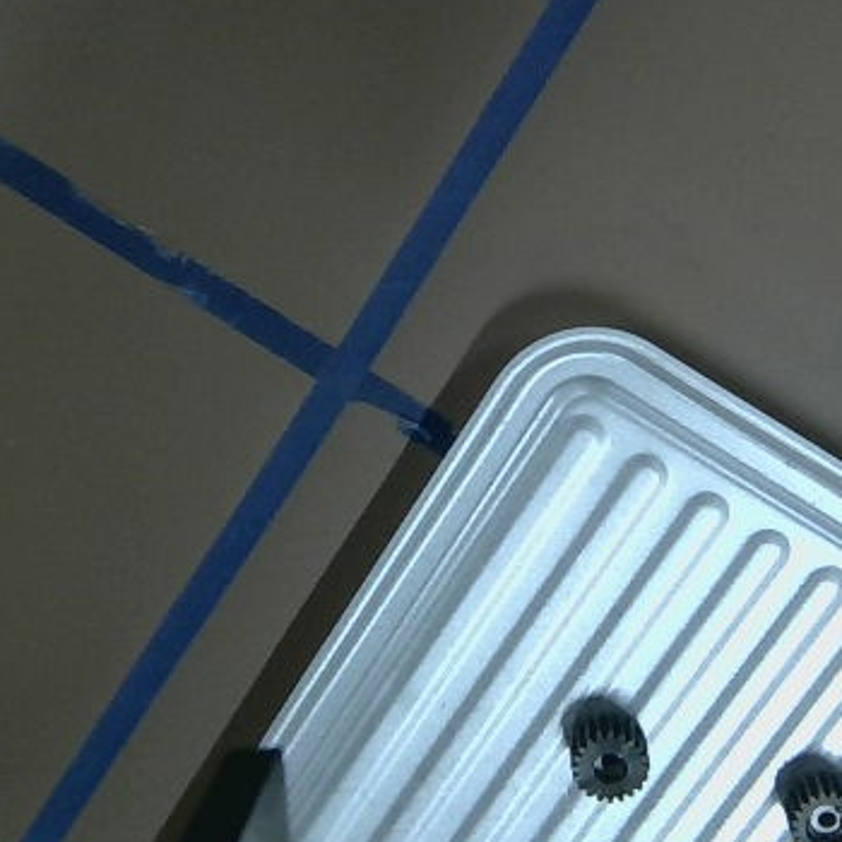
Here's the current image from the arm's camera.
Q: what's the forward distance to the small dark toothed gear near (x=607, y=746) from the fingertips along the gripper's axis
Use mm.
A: 141
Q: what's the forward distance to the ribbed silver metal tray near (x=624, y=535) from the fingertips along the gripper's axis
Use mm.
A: 146
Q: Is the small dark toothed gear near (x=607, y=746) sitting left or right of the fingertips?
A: right
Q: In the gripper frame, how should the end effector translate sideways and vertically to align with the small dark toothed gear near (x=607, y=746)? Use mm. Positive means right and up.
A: 12, -61
